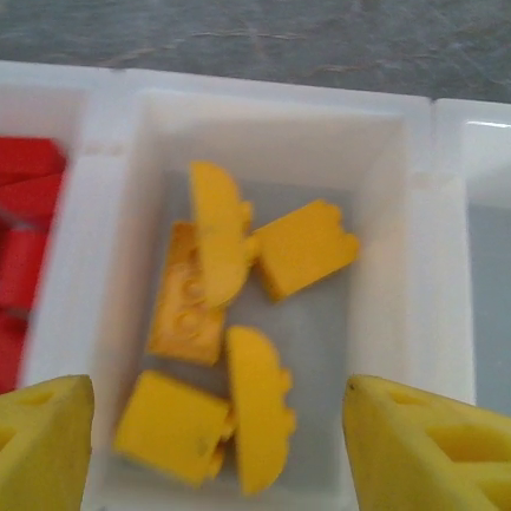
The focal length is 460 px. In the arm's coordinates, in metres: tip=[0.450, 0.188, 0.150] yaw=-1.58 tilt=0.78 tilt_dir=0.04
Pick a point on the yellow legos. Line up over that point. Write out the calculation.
Yellow legos: at (224, 299)
Spot straight below the gripper: (230, 388)
Gap right in the image ≈ -0.002 m
Gap up in the image ≈ 0.034 m
Image right, in the arm's axes = (cos(yaw), sin(yaw)) = (cos(-1.58), sin(-1.58)) = (-0.009, -1.000)
Image up, in the arm's axes = (-sin(yaw), cos(yaw)) = (1.000, -0.009)
Move = gap right × image right + gap up × image up = -0.002 × (-0.009, -1.000) + 0.034 × (1.000, -0.009) = (0.034, 0.002) m
Goal = tip + move = (0.450, 0.188) + (0.034, 0.002) = (0.484, 0.190) m
Length of the move = √(0.034² + 0.002²) = 0.034 m
Lined up to begin with (within 0.02 m)? 0.034 ≥ 0.02, so no
